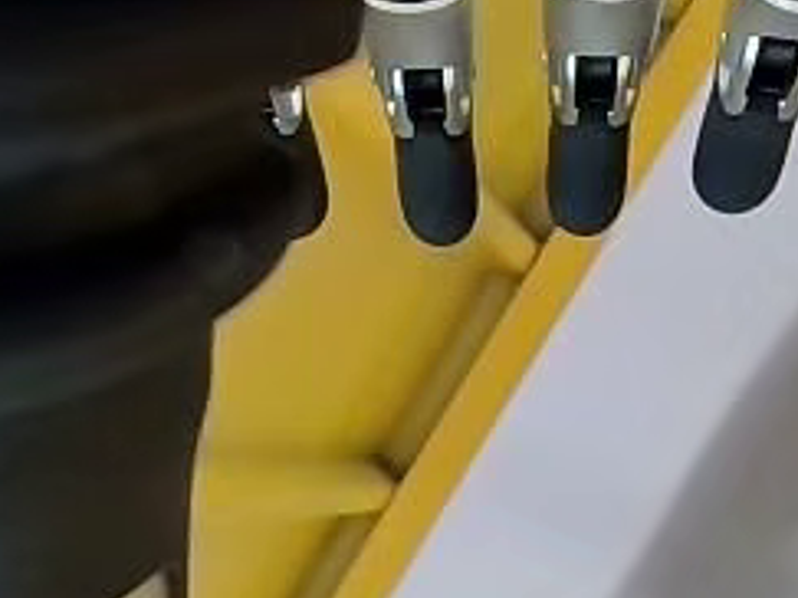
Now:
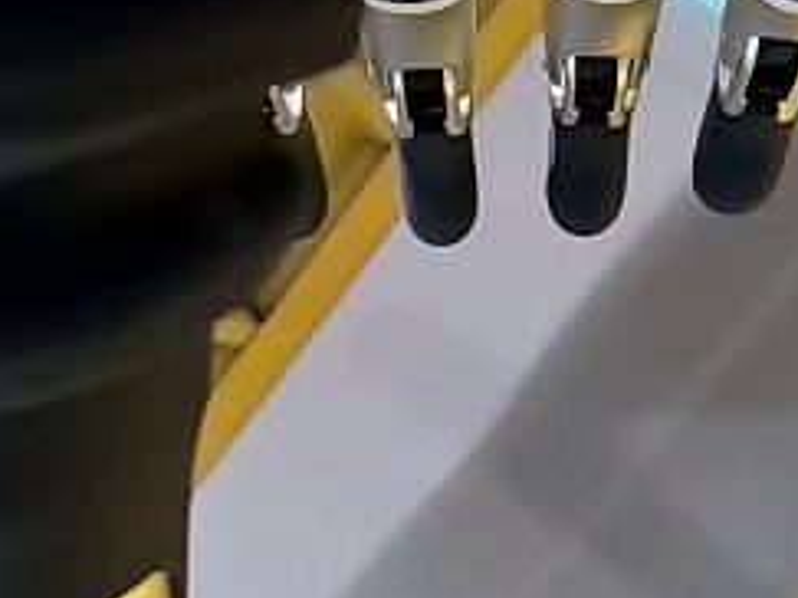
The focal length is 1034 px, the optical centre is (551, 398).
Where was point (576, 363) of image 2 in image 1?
[730, 476]
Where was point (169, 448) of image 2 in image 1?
on the gripper
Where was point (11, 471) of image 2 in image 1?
on the gripper
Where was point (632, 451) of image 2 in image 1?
out of view
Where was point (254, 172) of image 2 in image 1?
on the gripper
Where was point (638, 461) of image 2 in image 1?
out of view
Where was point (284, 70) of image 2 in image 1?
on the gripper
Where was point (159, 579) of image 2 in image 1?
on the gripper
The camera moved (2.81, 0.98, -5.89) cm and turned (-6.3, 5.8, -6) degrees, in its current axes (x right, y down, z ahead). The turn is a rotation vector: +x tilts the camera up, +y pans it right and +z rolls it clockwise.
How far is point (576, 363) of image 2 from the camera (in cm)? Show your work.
Same point in image 1: (730, 476)
Lens distortion: small
With the camera's turn undone = (730, 476) rotated by (6.3, -5.8, 6) degrees = (620, 375)
Parallax in x = 620 - 576 = 44 px
Pixels from centre = 620 - 551 = 69 px
Depth = (focal length · move right - pixels from centre · move ahead) / parallax = (1034 · 2.81 - 69 · (-5.89)) / 44 = (2905.54 - (-406.41)) / 44 = 3311.95 / 44 = 75.3 cm
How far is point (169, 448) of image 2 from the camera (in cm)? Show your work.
Same point in image 1: it moves with the camera, so can't triangulate
Depth ≈ 7.0 cm
